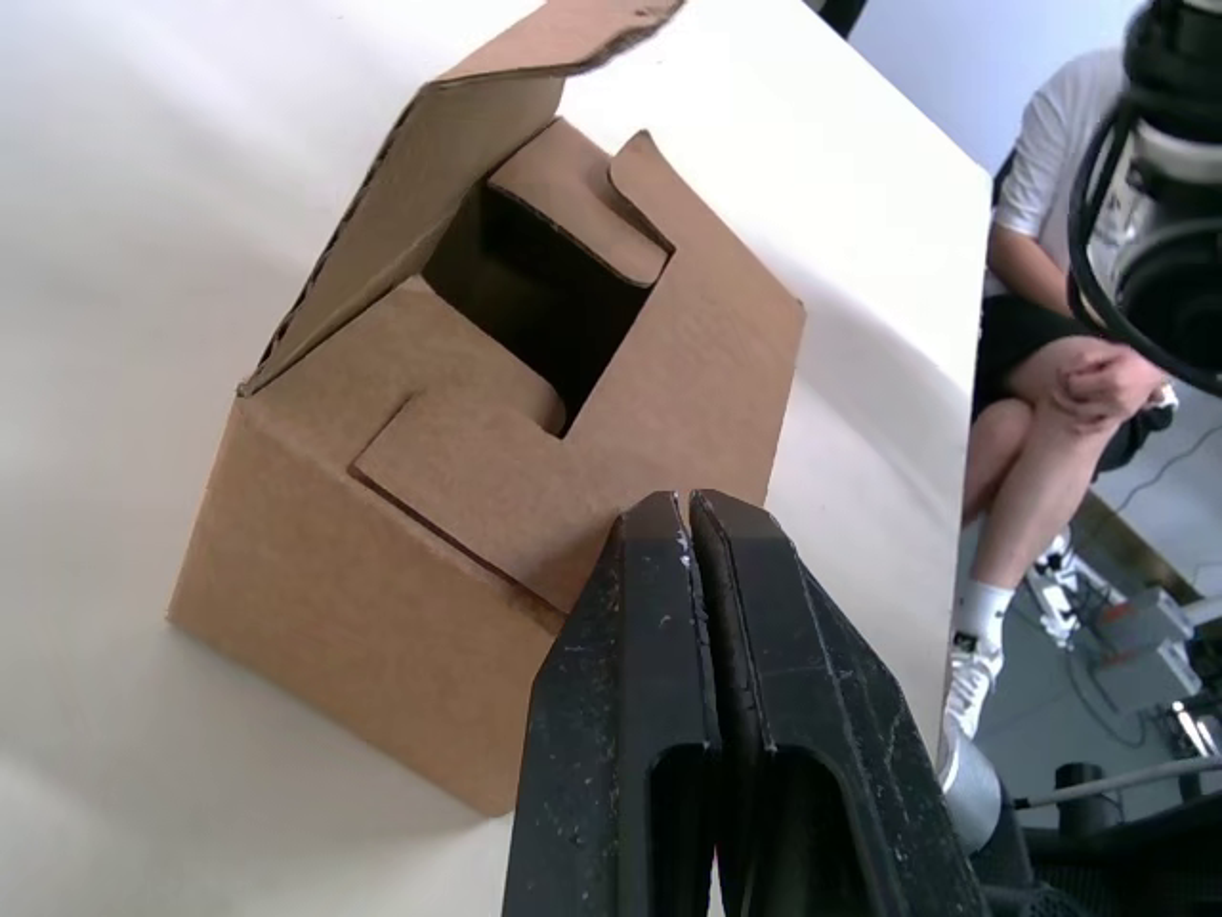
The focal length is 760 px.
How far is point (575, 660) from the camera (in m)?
0.066
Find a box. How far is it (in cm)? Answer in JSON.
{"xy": [447, 543], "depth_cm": 8.9}
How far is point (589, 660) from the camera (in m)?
0.065
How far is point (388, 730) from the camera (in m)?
0.121
